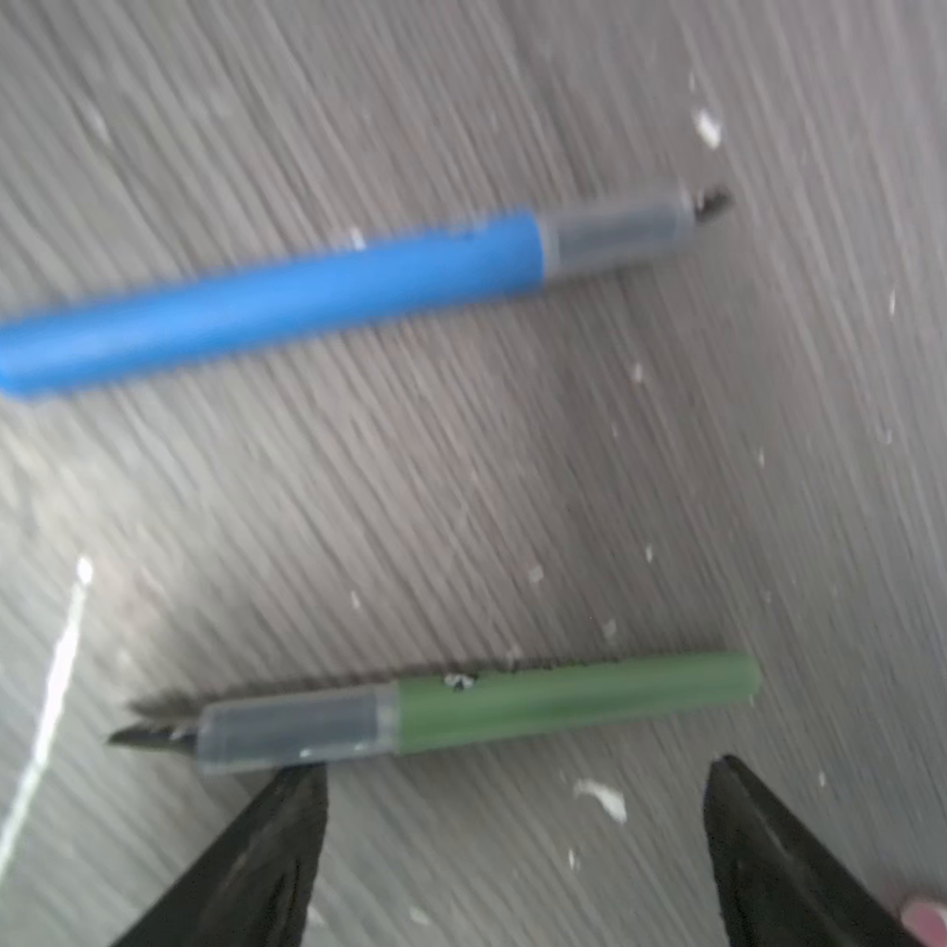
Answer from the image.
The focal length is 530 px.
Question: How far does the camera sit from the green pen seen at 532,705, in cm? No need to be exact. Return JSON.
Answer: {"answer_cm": 11}

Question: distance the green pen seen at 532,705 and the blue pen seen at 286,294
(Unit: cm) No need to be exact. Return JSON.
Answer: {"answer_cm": 8}

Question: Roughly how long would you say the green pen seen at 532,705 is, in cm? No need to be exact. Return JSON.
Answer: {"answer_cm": 12}

